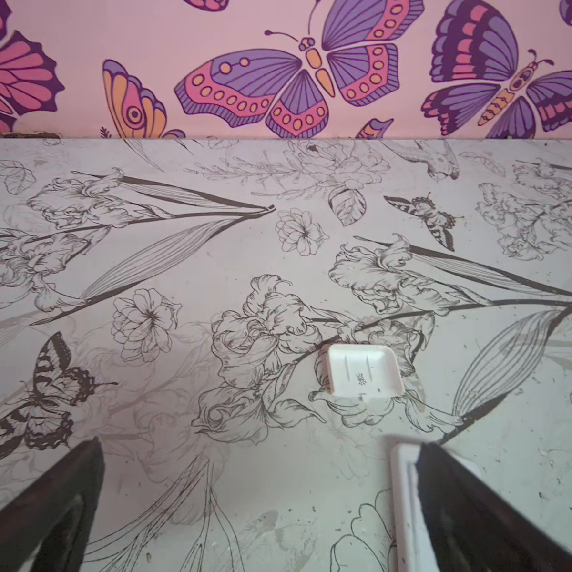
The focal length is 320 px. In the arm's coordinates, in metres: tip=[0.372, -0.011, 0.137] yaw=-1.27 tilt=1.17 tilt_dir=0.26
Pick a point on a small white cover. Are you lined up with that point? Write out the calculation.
Small white cover: at (362, 370)
Spot straight below the gripper: (233, 518)
Offset right in the image ≈ 0.097 m
Offset up in the image ≈ 0.088 m
Image right, in the arm's axes = (cos(yaw), sin(yaw)) = (cos(-1.27), sin(-1.27)) = (0.296, -0.955)
Image up, in the arm's axes = (-sin(yaw), cos(yaw)) = (0.955, 0.296)
Move = offset right * image right + offset up * image up = 0.097 * (0.296, -0.955) + 0.088 * (0.955, 0.296) = (0.113, -0.067) m
Target = tip + move = (0.372, -0.011) + (0.113, -0.067) = (0.485, -0.078) m
Distance to move = sqrt(0.113^2 + (-0.067)^2) = 0.131 m
Lined up (within 0.02 m)? 0.131 >= 0.02, so no
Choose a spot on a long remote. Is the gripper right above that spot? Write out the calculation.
Long remote: at (404, 494)
Spot straight below the gripper: (233, 518)
Offset right in the image ≈ 0.102 m
Offset up in the image ≈ 0.009 m
Image right, in the arm's axes = (cos(yaw), sin(yaw)) = (cos(-1.27), sin(-1.27)) = (0.296, -0.955)
Image up, in the arm's axes = (-sin(yaw), cos(yaw)) = (0.955, 0.296)
Move = offset right * image right + offset up * image up = 0.102 * (0.296, -0.955) + 0.009 * (0.955, 0.296) = (0.039, -0.095) m
Target = tip + move = (0.372, -0.011) + (0.039, -0.095) = (0.411, -0.106) m
Distance to move = sqrt(0.039^2 + (-0.095)^2) = 0.103 m
Lined up (within 0.02 m)? 0.103 >= 0.02, so no
